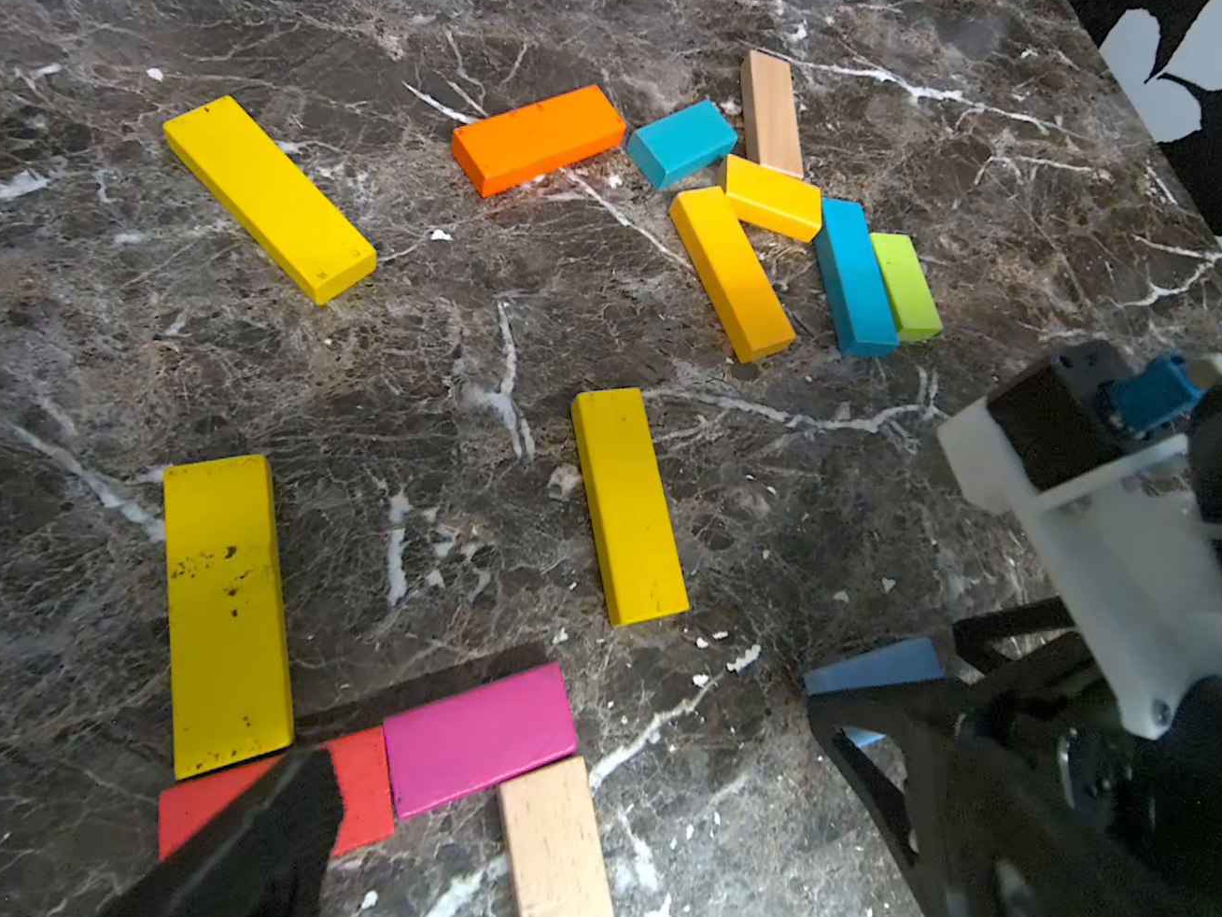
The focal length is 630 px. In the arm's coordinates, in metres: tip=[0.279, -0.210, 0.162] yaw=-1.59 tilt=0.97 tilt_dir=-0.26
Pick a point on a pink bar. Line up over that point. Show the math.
Pink bar: at (489, 735)
Where the gripper would land: (500, 757)
Error right in the picture ≈ -0.004 m
Error up in the picture ≈ 0.007 m
Picture right, in the arm's axes = (cos(yaw), sin(yaw)) = (cos(-1.59), sin(-1.59)) = (-0.019, -1.000)
Picture up, in the arm's axes = (-sin(yaw), cos(yaw)) = (1.000, -0.019)
Move = error right × picture right + error up × picture up = -0.004 × (-0.019, -1.000) + 0.007 × (1.000, -0.019) = (0.007, 0.004) m
Target = tip + move = (0.279, -0.210) + (0.007, 0.004) = (0.286, -0.206) m
Length of the move = √(0.007² + 0.004²) = 0.008 m
Lined up to begin with (within 0.02 m)? 0.008 < 0.02, so yes
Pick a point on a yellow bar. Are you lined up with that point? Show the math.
Yellow bar: at (625, 497)
Where the gripper would land: (500, 757)
Error right in the picture ≈ 0.043 m
Error up in the picture ≈ 0.089 m
Picture right, in the arm's axes = (cos(yaw), sin(yaw)) = (cos(-1.59), sin(-1.59)) = (-0.019, -1.000)
Picture up, in the arm's axes = (-sin(yaw), cos(yaw)) = (1.000, -0.019)
Move = error right × picture right + error up × picture up = 0.043 × (-0.019, -1.000) + 0.089 × (1.000, -0.019) = (0.088, -0.045) m
Target = tip + move = (0.279, -0.210) + (0.088, -0.045) = (0.367, -0.255) m
Length of the move = √(0.088² + (-0.045)²) = 0.099 m
Lined up (within 0.02 m)? 0.099 ≥ 0.02, so no
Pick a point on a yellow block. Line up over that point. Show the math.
Yellow block: at (221, 143)
Where the gripper would land: (500, 757)
Error right in the picture ≈ -0.132 m
Error up in the picture ≈ 0.211 m
Picture right, in the arm's axes = (cos(yaw), sin(yaw)) = (cos(-1.59), sin(-1.59)) = (-0.019, -1.000)
Picture up, in the arm's axes = (-sin(yaw), cos(yaw)) = (1.000, -0.019)
Move = error right × picture right + error up × picture up = -0.132 × (-0.019, -1.000) + 0.211 × (1.000, -0.019) = (0.214, 0.128) m
Target = tip + move = (0.279, -0.210) + (0.214, 0.128) = (0.493, -0.082) m
Length of the move = √(0.214² + 0.128²) = 0.249 m
Lined up to begin with (within 0.02 m)? 0.249 ≥ 0.02, so no
